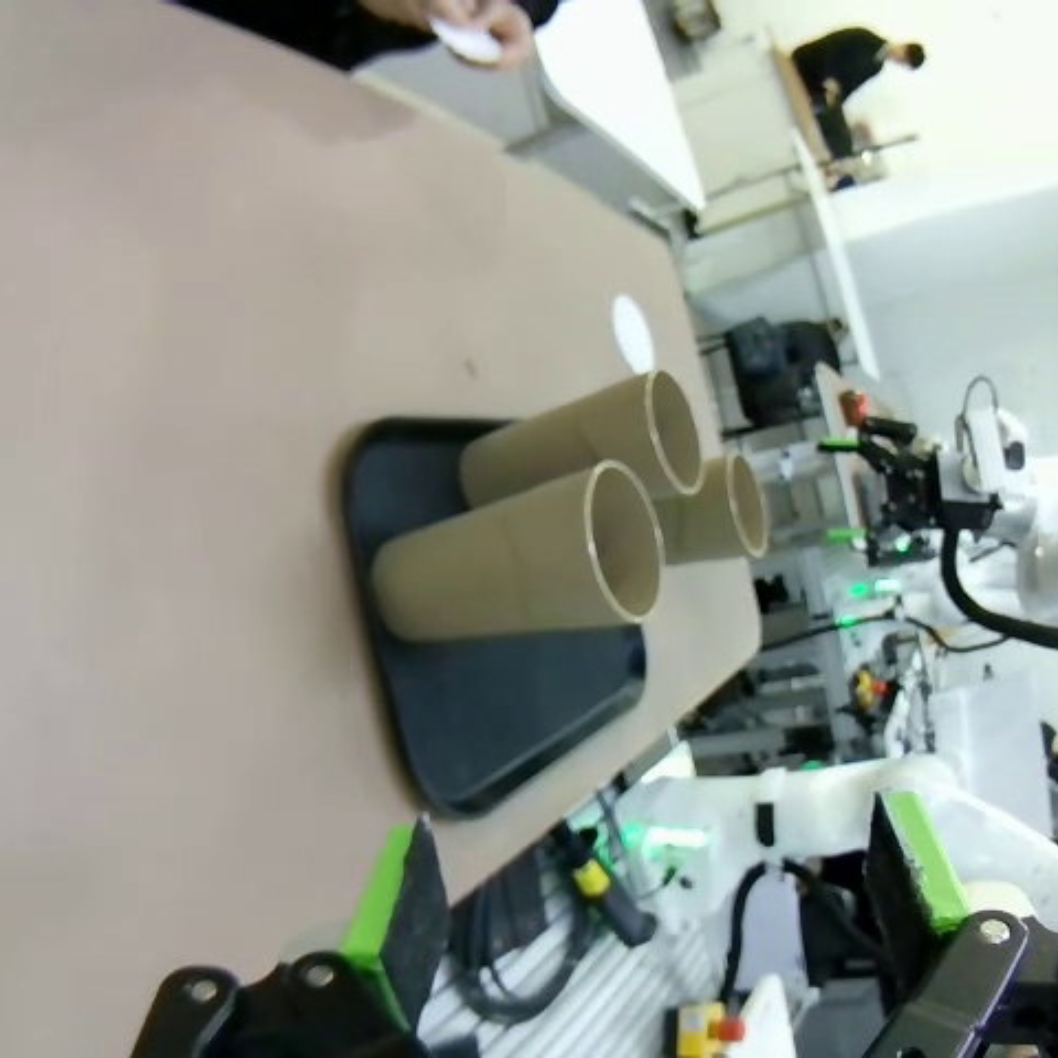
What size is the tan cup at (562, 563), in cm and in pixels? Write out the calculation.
Actual span: about 16.8 cm
Endpoints: (389, 627), (656, 529)
Apparent span = sqrt((656 - 389)^2 + (627 - 529)^2) = 284 px
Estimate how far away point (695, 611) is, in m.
0.910
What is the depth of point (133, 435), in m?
0.342
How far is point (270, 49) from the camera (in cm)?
45.4
